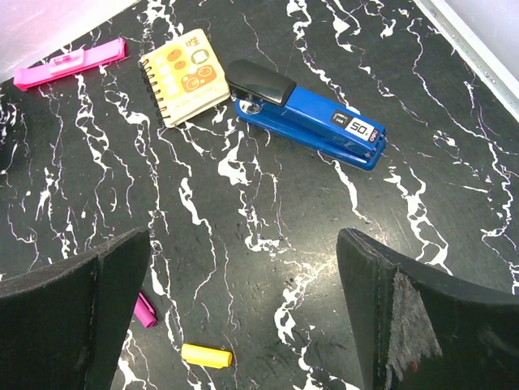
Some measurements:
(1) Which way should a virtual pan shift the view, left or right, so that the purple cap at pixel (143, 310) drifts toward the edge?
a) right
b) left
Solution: a) right
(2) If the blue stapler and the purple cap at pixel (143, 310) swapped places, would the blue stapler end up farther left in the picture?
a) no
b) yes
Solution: b) yes
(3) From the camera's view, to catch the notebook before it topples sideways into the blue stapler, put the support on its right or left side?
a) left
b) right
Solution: b) right
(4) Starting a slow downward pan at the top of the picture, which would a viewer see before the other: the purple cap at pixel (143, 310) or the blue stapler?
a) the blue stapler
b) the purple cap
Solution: a) the blue stapler
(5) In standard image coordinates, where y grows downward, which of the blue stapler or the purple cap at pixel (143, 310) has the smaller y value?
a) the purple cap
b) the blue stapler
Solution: b) the blue stapler
